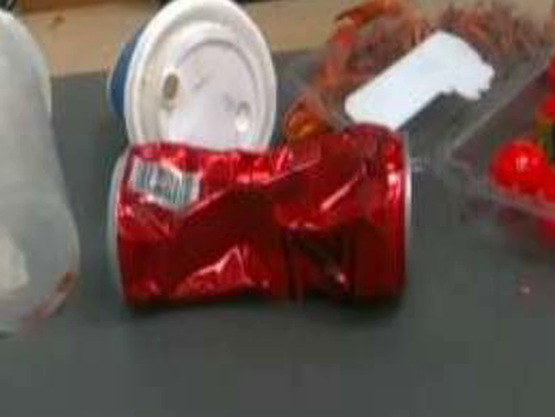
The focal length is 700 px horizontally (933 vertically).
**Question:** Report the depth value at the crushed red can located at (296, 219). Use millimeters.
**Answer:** About 309mm.

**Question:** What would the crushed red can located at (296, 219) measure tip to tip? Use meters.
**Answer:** 0.130m, roughly.

